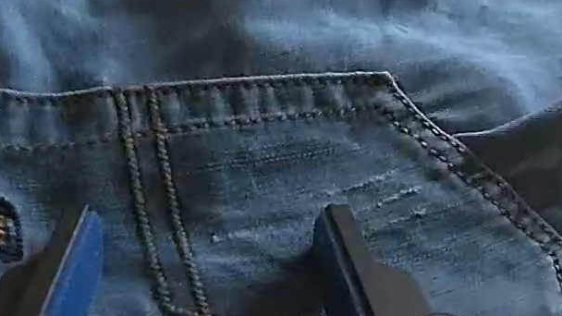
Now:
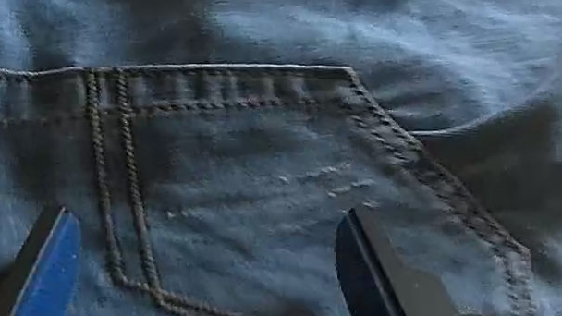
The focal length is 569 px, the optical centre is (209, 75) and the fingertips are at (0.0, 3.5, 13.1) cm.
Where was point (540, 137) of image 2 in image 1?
out of view
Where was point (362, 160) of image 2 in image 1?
[408, 166]
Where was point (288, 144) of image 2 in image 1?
[330, 155]
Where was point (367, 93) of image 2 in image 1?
[407, 98]
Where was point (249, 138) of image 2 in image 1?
[289, 151]
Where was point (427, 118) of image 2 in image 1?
[469, 119]
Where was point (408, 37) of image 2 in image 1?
[439, 36]
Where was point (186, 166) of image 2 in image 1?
[227, 186]
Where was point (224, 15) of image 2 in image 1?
[254, 23]
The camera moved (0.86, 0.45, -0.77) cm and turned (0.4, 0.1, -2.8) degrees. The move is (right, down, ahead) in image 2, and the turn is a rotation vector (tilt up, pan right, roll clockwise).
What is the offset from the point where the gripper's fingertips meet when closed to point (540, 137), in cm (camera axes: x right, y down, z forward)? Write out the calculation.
Same point in image 1: out of view, so can't triangulate
Estimated depth ≈ 14.1 cm
Right of the camera ≈ 9.4 cm
Down from the camera ≈ 1.8 cm
Offset = (right, down, depth) - fingertips = (9.4, 1.8, 14.1) - (0.0, 3.5, 13.1) = (9.4, -1.7, 1.0) cm
Between the fingers? no
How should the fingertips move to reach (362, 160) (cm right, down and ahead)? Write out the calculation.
Same point in image 1: (408, 166)
Lens distortion: too large to triangulate
Estimated depth ≈ 14.3 cm
Right of the camera ≈ 4.0 cm
Down from the camera ≈ 2.2 cm
Offset = (right, down, depth) - fingertips = (4.0, 2.2, 14.3) - (0.0, 3.5, 13.1) = (4.0, -1.3, 1.2) cm
Between the fingers? maybe
